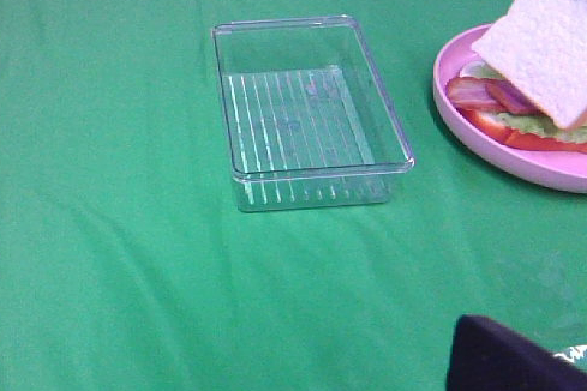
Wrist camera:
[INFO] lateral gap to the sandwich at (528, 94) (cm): 26 to the right
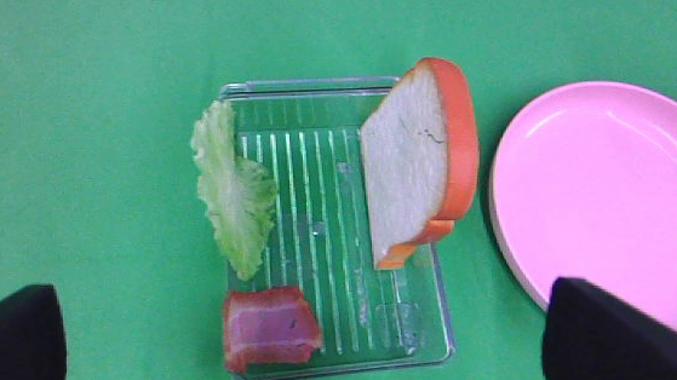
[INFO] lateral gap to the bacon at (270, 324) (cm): 2 to the left
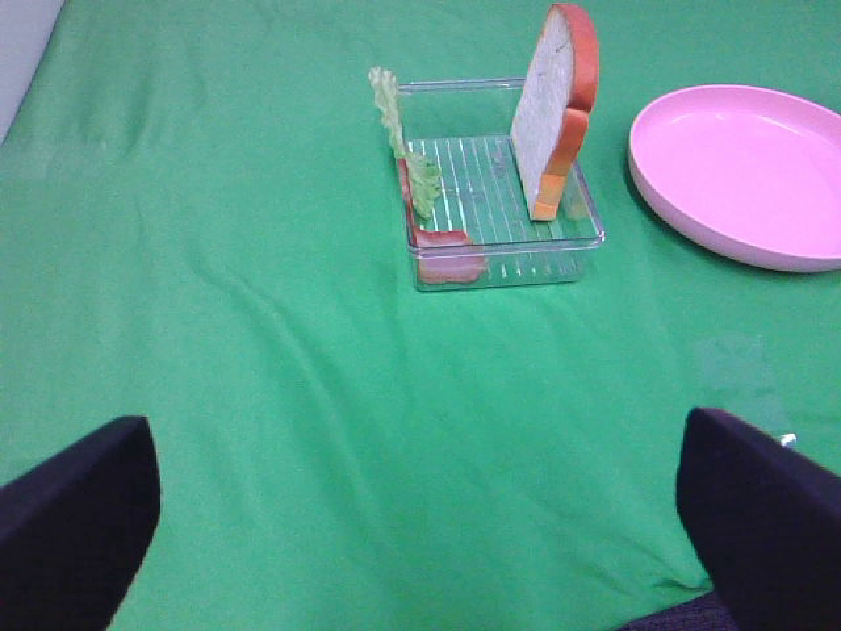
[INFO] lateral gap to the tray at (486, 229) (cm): 6 to the right
